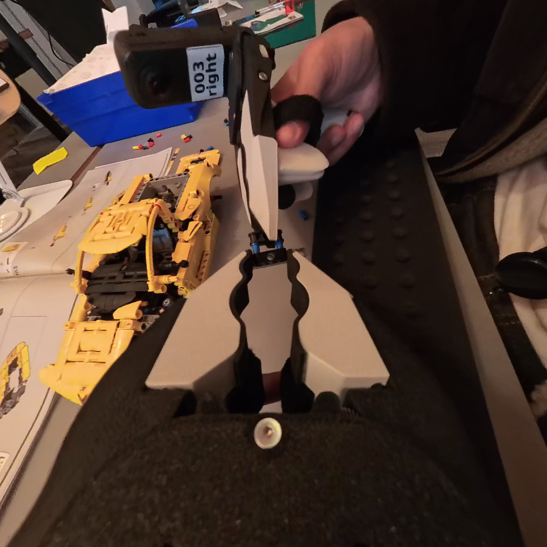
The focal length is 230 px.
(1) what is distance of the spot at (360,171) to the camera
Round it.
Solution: 23 centimeters
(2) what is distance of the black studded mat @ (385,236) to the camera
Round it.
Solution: 18 centimeters
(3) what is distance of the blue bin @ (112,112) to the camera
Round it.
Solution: 44 centimeters
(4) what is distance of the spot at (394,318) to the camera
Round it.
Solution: 15 centimeters
